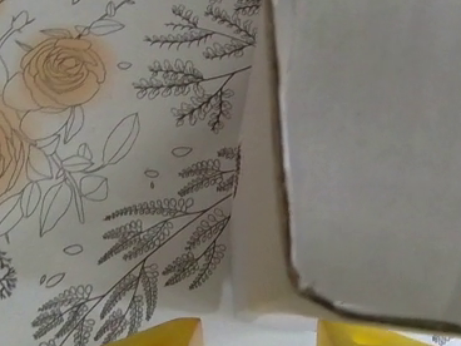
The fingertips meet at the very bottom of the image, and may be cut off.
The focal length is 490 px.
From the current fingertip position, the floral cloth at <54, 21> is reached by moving 7.1 centimetres left, 4.1 centimetres up and 10.4 centimetres forward.
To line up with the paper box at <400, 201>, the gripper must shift right.
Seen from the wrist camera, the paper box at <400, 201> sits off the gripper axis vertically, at 4.5 centimetres up.
